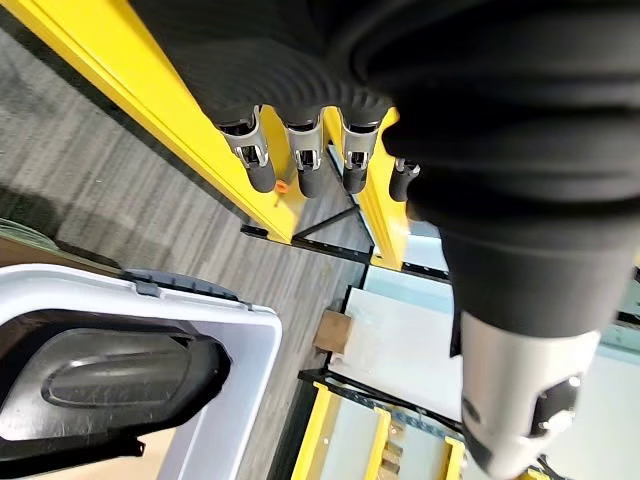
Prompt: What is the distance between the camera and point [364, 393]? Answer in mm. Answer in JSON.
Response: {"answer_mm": 1664}

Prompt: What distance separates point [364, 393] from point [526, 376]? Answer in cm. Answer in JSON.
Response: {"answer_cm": 175}

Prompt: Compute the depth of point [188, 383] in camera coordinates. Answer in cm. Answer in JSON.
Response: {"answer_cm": 41}

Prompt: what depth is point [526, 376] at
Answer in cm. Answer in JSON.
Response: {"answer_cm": 6}

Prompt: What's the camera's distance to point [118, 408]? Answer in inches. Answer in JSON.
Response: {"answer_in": 13}

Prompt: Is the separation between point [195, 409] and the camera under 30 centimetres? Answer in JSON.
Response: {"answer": false}

